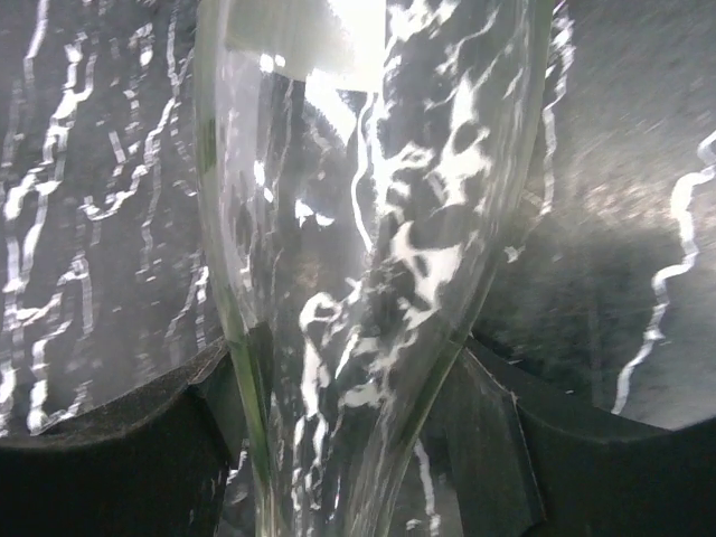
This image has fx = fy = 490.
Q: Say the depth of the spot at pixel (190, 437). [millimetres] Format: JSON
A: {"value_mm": 84}
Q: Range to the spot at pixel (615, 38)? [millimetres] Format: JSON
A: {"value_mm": 134}
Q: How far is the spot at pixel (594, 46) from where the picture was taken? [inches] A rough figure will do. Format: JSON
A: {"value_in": 5}
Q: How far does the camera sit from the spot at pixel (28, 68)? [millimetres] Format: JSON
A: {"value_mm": 269}
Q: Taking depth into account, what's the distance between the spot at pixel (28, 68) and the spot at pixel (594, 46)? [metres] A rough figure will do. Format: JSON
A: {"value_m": 0.29}
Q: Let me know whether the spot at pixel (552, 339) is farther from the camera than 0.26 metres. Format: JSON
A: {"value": false}
